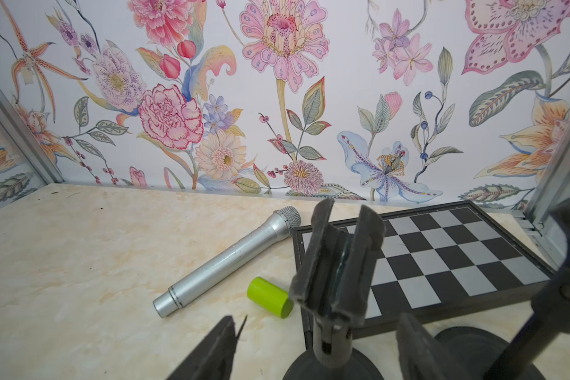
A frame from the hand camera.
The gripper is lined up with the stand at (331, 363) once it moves 0.7 centimeters right and 5.4 centimeters down.
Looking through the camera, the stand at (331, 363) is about 13.7 centimeters away.
